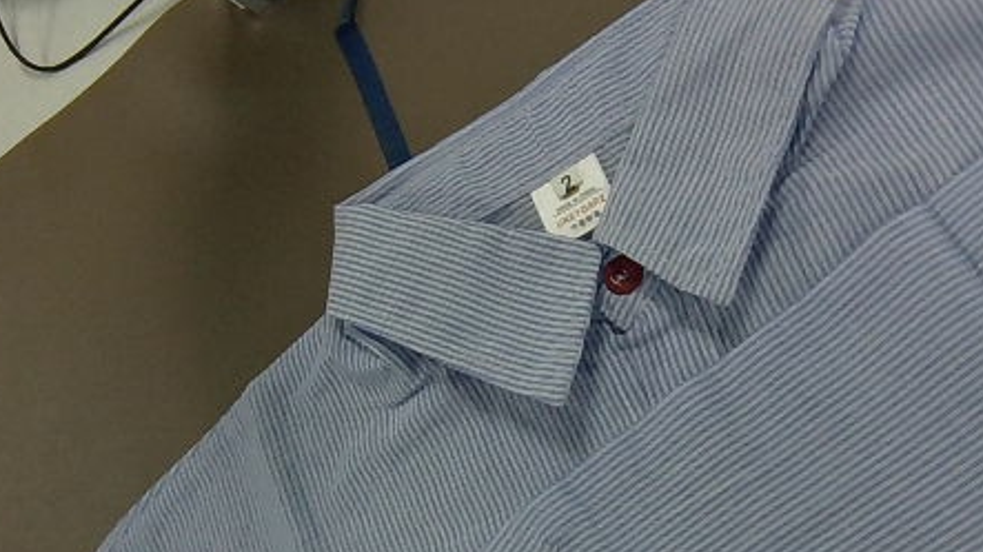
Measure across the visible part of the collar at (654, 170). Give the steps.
Physical size ≈ 15.6 cm
Endpoints: (401, 345), (812, 61)
Size in pixels = sqrt((812 - 401)^2 + (345 - 61)^2) = 500 px
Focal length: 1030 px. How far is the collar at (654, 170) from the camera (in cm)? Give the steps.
Distance = focal length * physical size / size in pixels = 1030 * 15.6 / 500 = 32.1 cm
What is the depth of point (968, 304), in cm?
28.2
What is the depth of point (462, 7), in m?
0.377
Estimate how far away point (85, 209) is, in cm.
44.3
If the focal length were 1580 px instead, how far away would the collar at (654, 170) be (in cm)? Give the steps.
Distance = focal length * physical size / size in pixels = 1580 * 15.6 / 500 = 49.3 cm
